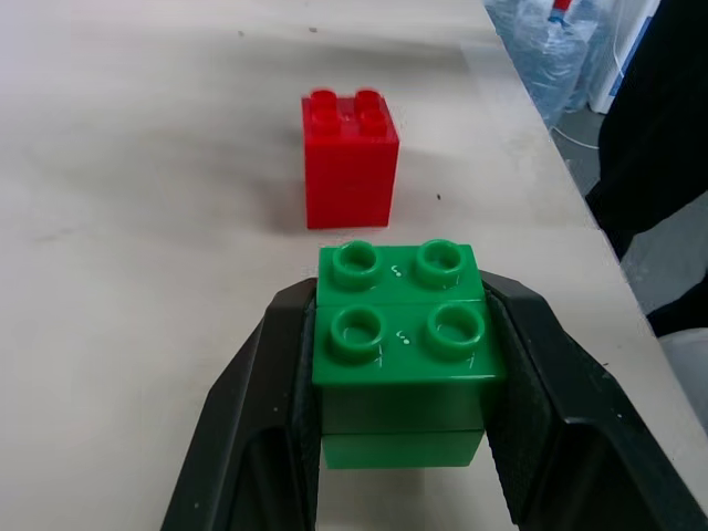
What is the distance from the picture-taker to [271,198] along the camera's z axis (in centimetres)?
16.9

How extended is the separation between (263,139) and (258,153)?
0.43 inches

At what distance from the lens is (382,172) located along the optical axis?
14.6cm

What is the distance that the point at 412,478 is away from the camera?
0.091 meters

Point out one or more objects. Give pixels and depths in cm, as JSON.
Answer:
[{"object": "red cube", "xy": [349, 154], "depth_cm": 14.0}, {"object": "green cube", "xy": [401, 344], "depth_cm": 7.6}]

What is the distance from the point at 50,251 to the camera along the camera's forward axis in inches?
5.59

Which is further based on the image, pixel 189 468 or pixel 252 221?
pixel 252 221

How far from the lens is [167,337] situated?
123 mm

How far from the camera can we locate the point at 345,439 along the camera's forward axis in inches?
3.35

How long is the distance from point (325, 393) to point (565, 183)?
6.43 inches

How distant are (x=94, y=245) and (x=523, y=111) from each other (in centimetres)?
21.5

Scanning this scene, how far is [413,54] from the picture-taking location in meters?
0.275

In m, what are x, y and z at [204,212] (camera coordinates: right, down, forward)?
(-0.055, -0.019, 0.160)

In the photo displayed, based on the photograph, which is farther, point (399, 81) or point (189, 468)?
point (399, 81)

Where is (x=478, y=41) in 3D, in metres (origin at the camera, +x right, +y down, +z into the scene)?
(0.086, -0.156, 0.301)

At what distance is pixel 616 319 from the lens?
0.461 ft

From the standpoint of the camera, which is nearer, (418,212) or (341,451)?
(341,451)

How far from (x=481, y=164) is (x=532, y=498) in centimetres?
15.6
